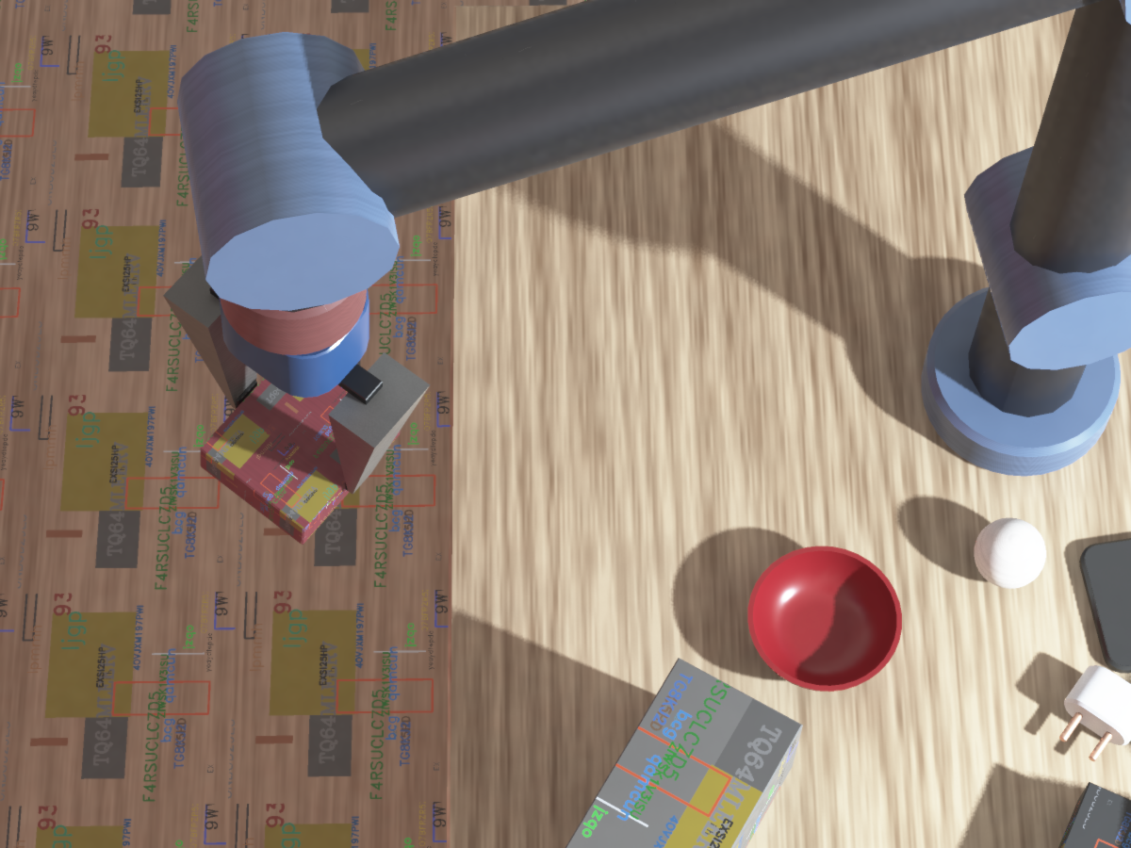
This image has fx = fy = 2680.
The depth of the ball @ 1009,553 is 5 feet.
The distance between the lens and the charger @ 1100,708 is 5 feet.
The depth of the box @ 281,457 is 5 feet.
